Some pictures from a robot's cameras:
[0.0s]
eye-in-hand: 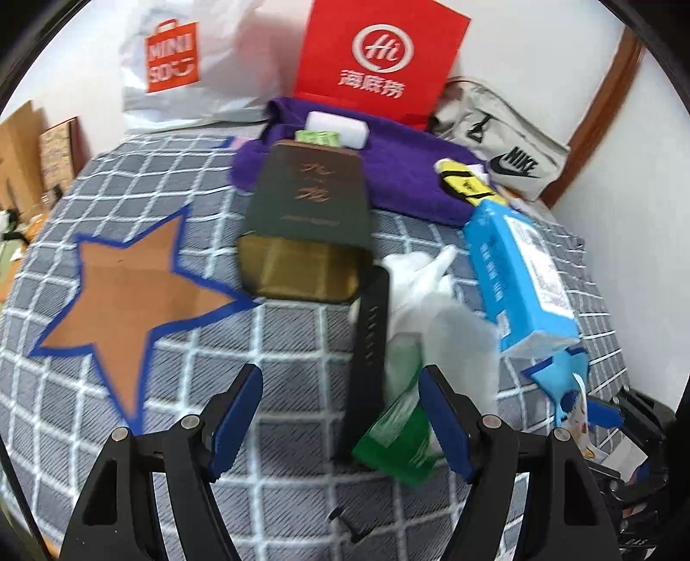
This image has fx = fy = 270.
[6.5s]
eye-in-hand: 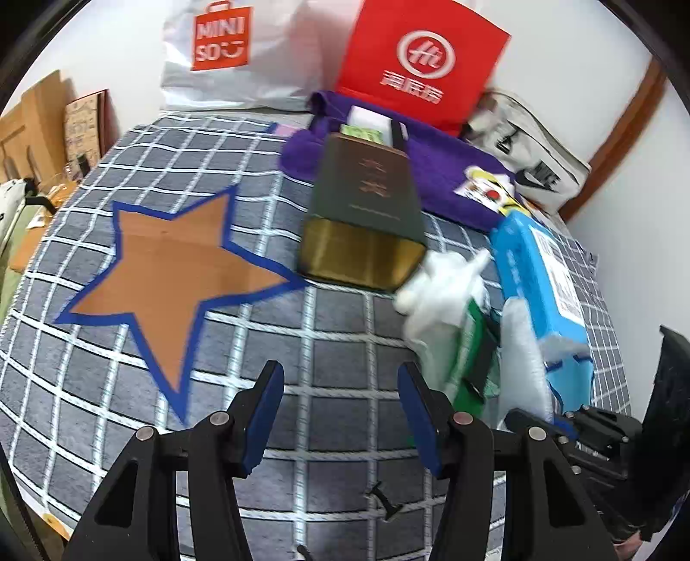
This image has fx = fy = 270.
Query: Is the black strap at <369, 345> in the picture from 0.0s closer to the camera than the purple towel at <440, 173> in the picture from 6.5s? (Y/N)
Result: Y.
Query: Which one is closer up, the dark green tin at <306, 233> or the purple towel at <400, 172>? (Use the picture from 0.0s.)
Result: The dark green tin.
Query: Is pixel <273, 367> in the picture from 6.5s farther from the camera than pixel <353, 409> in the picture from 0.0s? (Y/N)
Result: N.
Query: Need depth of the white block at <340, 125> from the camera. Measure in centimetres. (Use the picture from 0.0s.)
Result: Approx. 29.2 cm.
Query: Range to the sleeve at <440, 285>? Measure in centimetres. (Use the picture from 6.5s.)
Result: Approx. 18.9 cm.
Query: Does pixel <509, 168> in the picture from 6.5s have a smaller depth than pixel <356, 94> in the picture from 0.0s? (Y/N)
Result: N.
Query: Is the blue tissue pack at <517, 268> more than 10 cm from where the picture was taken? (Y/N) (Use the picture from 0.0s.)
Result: Y.
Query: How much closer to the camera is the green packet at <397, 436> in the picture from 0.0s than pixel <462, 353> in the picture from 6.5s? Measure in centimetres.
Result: 4.2 cm.
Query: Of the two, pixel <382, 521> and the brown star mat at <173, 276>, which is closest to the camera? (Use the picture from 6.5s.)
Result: Pixel <382, 521>.
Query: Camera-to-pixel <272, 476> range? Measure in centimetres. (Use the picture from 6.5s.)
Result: Approx. 12.1 cm.
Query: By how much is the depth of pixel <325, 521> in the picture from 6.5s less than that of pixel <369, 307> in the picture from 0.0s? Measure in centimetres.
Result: 5.8 cm.
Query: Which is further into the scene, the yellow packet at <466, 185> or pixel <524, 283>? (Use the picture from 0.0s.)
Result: The yellow packet at <466, 185>.
